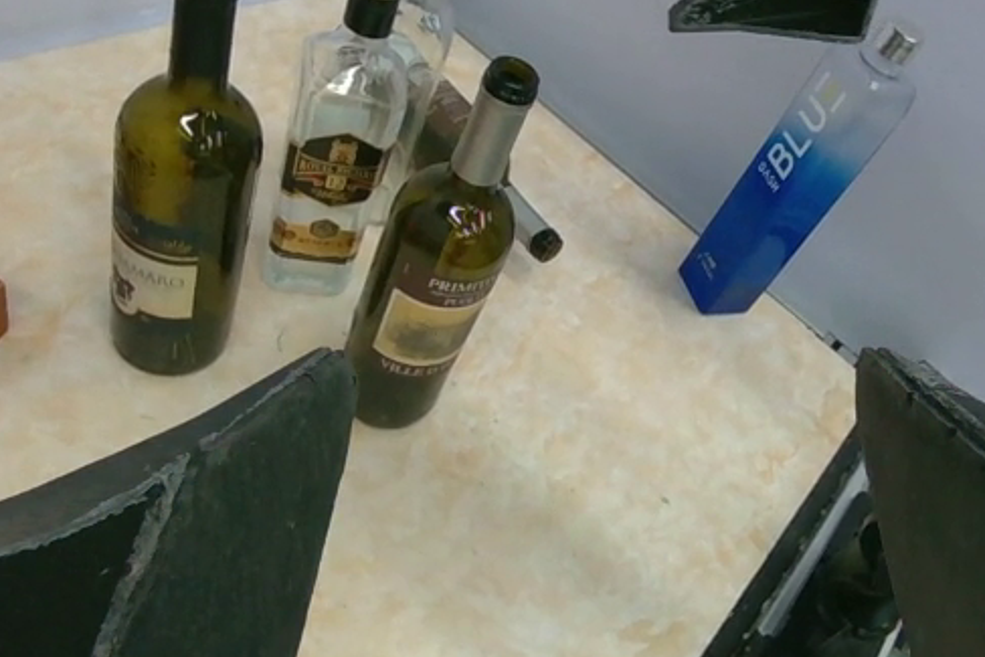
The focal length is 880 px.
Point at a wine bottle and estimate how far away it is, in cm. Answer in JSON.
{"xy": [433, 265], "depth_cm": 49.6}
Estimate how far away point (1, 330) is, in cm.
54.2
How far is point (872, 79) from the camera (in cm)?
65.4
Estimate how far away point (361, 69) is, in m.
0.53
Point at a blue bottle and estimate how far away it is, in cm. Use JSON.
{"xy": [791, 174], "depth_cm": 72.4}
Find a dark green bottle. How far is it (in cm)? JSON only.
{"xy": [183, 184], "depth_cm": 45.9}
